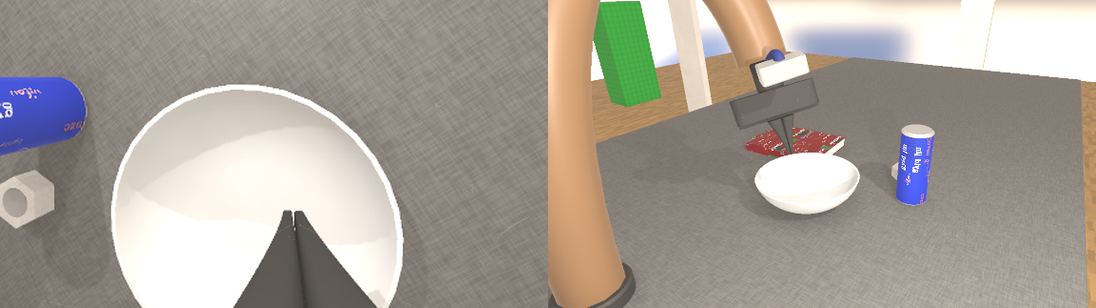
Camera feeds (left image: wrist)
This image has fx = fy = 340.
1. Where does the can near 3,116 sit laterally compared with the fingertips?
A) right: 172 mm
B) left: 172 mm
B
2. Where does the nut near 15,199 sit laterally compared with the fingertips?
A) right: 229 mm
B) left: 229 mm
B
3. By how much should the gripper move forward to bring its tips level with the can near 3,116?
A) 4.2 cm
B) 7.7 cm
B
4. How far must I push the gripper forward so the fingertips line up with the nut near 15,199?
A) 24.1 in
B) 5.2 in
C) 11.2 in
B
